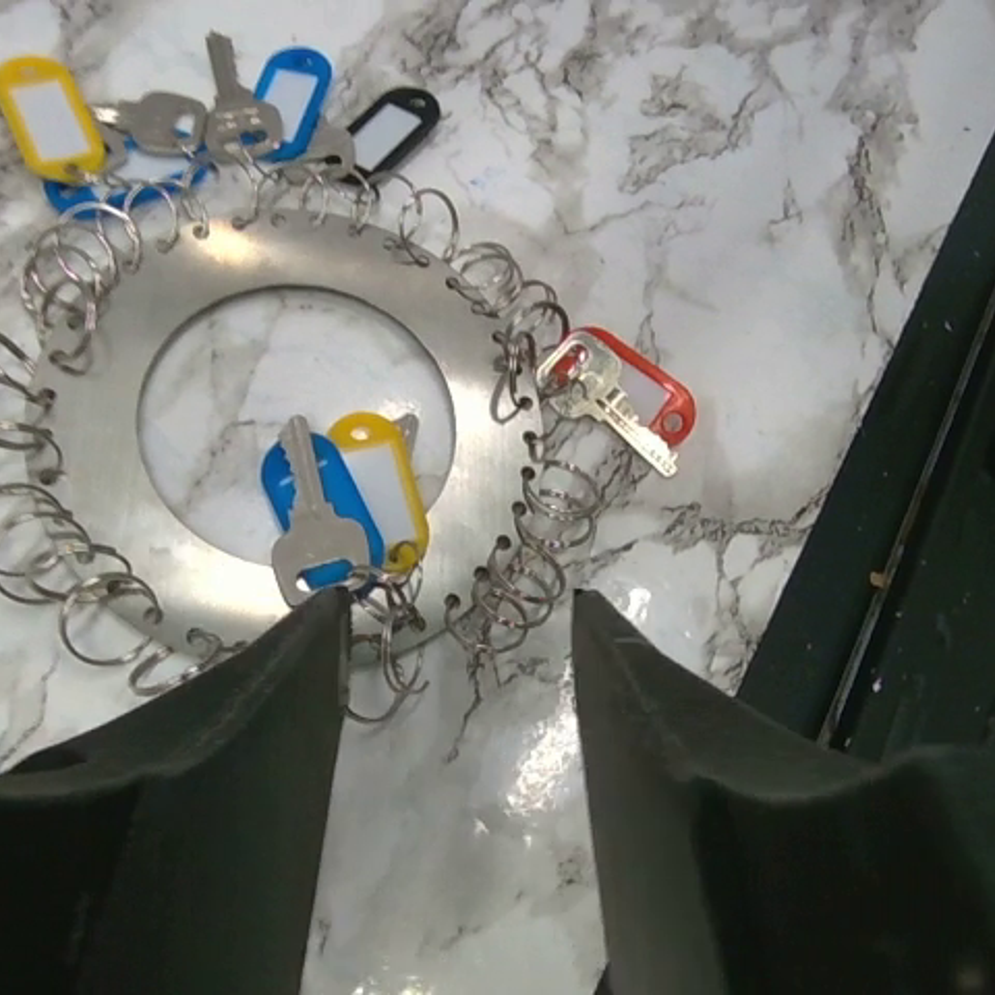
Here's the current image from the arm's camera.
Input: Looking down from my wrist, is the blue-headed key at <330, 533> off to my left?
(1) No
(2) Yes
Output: 2
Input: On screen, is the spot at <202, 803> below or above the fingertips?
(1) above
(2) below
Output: 2
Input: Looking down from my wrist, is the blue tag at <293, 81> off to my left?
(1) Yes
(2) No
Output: 1
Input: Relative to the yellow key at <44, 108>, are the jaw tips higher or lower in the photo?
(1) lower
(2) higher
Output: 1
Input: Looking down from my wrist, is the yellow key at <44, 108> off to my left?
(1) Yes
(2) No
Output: 1
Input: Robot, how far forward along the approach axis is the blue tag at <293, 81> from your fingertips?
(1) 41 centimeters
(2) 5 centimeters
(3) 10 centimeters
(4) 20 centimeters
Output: 4
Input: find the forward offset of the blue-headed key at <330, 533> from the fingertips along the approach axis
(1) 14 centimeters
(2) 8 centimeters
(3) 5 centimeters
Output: 3
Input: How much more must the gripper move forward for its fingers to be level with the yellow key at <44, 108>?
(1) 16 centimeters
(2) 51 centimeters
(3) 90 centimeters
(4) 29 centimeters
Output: 1
